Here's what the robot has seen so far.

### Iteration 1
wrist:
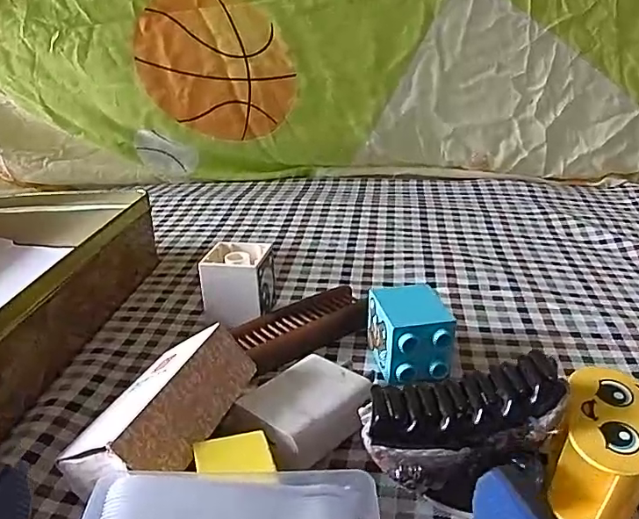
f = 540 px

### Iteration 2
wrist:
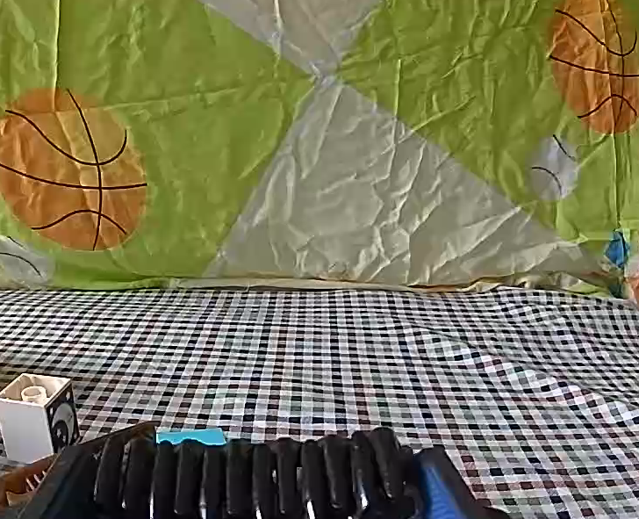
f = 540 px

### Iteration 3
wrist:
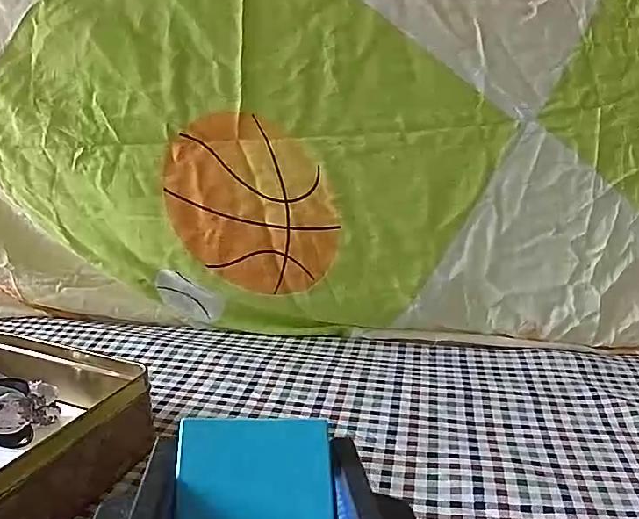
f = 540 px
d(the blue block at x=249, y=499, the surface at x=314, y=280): 377 mm
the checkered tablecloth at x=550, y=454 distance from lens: 317 mm
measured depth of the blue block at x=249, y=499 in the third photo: 96 mm
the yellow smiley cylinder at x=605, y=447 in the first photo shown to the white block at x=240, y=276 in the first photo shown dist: 185 mm
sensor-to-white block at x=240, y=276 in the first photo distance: 269 mm
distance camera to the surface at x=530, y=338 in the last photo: 477 mm
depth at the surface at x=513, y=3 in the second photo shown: 483 mm
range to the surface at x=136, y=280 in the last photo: 502 mm
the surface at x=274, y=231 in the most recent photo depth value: 463 mm
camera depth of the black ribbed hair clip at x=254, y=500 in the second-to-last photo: 100 mm
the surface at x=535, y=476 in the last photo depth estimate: 290 mm
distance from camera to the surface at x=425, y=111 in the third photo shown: 436 mm
